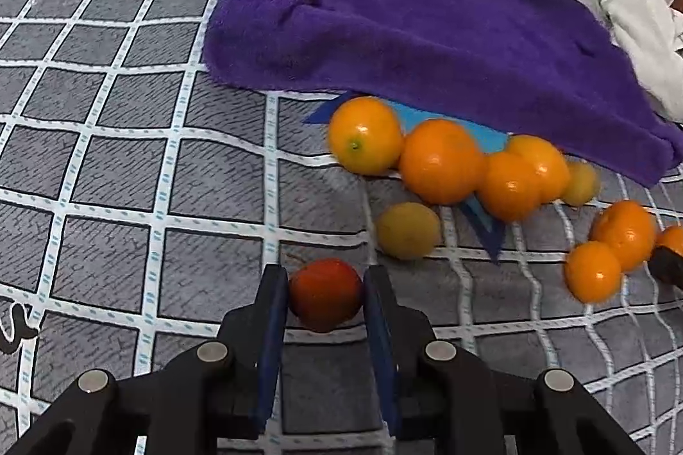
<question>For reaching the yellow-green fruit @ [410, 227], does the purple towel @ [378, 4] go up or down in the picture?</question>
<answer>down</answer>
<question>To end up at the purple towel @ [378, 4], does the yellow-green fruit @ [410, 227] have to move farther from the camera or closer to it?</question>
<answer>farther</answer>
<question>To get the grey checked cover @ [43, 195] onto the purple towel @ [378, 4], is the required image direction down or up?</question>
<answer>up</answer>
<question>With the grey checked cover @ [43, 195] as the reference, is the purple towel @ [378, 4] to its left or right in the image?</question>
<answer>right</answer>
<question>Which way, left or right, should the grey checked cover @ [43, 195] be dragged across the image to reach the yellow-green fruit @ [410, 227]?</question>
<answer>right</answer>
